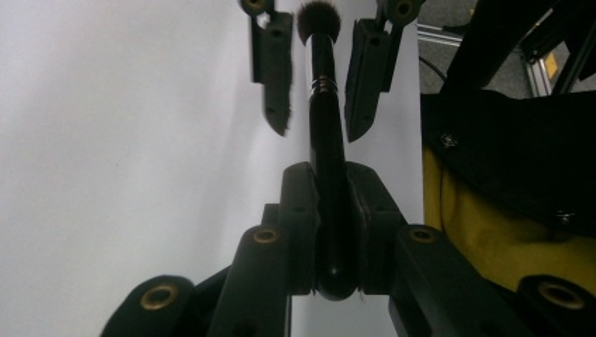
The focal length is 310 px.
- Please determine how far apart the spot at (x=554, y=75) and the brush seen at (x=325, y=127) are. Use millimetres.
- ~1418 millimeters
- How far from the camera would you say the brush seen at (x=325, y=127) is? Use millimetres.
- ~102 millimeters
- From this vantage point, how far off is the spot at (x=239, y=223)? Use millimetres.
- ~170 millimeters
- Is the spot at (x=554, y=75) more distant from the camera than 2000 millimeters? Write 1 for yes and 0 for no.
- 0
